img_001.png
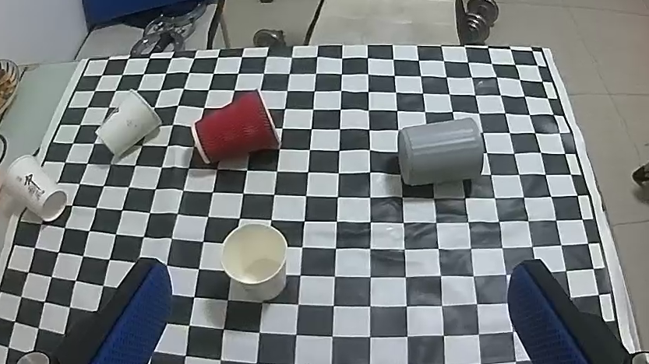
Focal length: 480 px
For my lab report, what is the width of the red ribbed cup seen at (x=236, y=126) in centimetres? 8.0cm
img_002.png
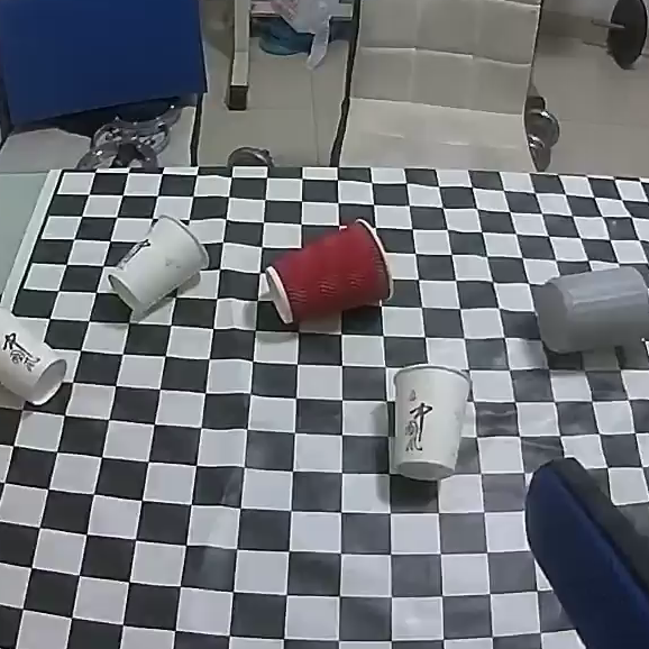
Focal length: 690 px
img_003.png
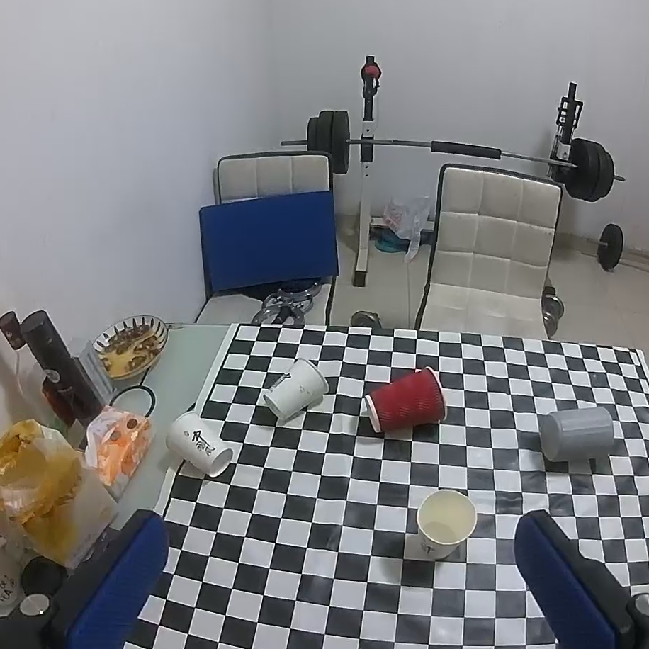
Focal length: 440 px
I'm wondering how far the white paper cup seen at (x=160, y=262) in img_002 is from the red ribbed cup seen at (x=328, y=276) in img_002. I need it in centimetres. 17.5cm
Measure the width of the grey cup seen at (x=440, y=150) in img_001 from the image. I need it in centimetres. 8.0cm
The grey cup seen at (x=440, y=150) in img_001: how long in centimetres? 11.6cm
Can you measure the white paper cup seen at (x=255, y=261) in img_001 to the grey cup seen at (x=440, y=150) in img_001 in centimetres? 27.6cm
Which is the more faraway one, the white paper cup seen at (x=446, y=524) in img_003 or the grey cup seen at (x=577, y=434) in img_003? The grey cup
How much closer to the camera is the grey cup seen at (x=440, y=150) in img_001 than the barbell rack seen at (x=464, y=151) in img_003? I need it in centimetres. 121.0cm
